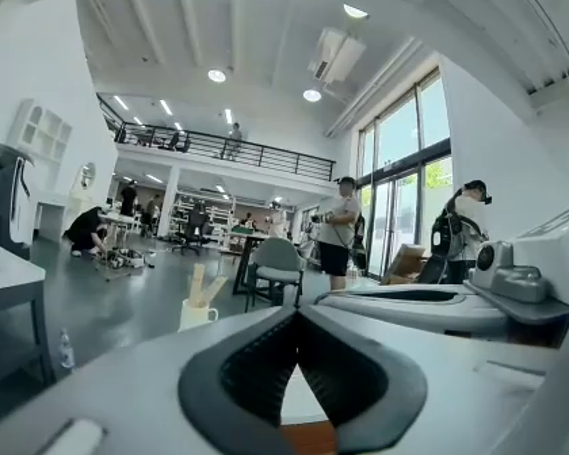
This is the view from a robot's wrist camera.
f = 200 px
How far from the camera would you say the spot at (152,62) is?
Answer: 208.0 inches
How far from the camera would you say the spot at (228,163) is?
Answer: 243.1 inches
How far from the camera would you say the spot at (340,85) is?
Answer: 209.5 inches
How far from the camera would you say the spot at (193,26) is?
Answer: 153.7 inches
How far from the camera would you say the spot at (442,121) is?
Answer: 111.3 inches
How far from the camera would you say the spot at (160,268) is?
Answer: 111.0 inches
